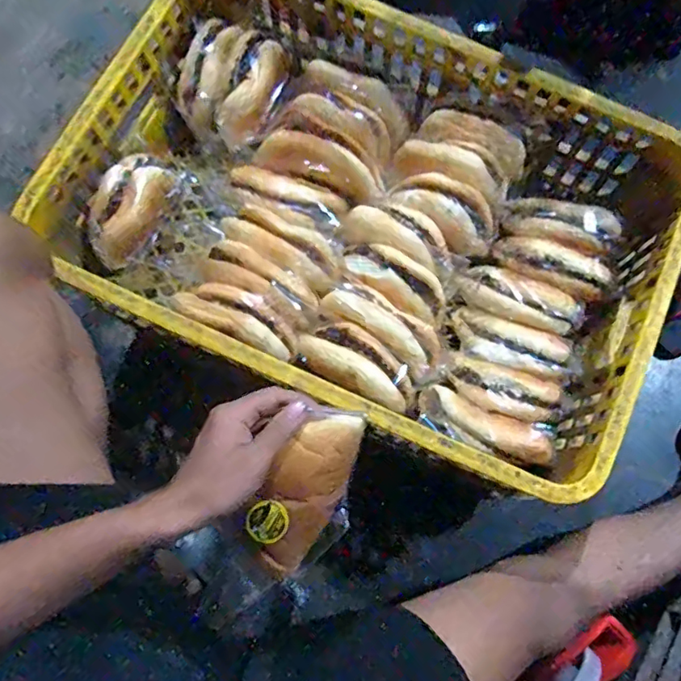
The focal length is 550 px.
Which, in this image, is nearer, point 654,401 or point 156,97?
point 156,97

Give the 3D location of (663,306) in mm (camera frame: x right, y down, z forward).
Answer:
(328, -34, 531)

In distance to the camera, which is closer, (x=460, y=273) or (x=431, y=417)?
(x=431, y=417)

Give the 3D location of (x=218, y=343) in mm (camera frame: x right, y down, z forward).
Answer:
(-113, 4, 526)

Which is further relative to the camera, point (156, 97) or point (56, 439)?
point (156, 97)

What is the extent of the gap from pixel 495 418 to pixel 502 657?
24.8 cm

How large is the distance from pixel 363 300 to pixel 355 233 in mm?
94

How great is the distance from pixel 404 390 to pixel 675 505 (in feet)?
1.30

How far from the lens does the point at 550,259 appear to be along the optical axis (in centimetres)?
60.7

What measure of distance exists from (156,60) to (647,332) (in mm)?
617

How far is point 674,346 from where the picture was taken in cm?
81.1

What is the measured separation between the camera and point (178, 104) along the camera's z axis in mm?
702

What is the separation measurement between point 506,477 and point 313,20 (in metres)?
0.59

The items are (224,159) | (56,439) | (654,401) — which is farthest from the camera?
(654,401)

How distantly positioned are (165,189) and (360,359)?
1.006 feet

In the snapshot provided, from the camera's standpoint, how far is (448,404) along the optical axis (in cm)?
58.9

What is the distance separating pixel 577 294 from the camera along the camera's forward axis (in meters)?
0.62

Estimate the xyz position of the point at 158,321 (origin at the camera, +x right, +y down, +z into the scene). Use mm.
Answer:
(-172, -17, 541)

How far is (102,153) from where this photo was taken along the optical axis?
642 millimetres

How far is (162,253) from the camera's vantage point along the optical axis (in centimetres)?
71.6

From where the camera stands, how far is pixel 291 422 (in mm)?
389

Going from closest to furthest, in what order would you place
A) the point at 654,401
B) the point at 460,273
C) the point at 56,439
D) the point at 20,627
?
the point at 20,627, the point at 56,439, the point at 460,273, the point at 654,401

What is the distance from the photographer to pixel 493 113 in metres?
0.66
